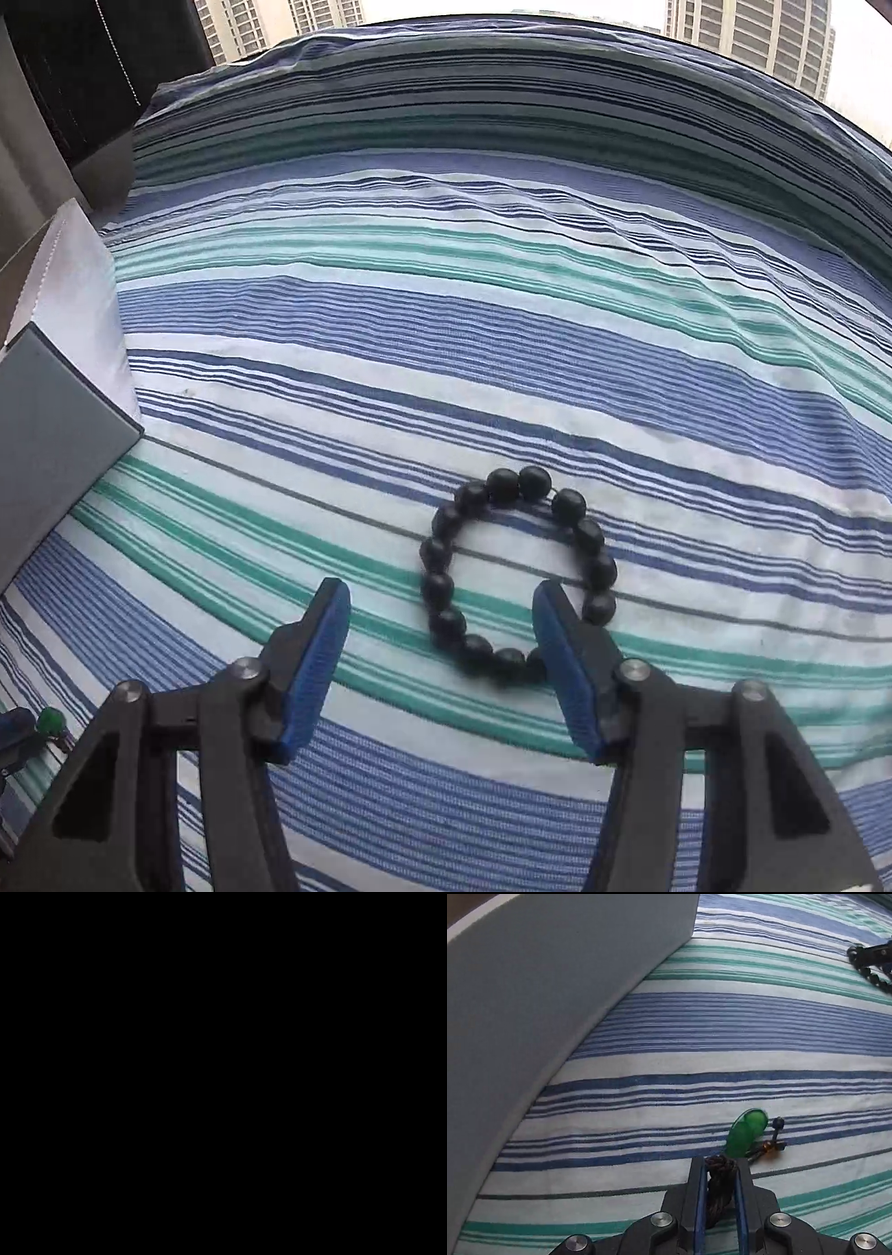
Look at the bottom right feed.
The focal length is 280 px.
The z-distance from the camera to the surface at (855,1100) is 147 millimetres.
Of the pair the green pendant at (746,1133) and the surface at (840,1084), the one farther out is the surface at (840,1084).
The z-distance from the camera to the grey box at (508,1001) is 95 millimetres.
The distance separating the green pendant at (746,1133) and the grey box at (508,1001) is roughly 119 millimetres.
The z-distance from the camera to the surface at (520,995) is 100 millimetres.
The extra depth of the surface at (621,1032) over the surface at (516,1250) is 68 millimetres.
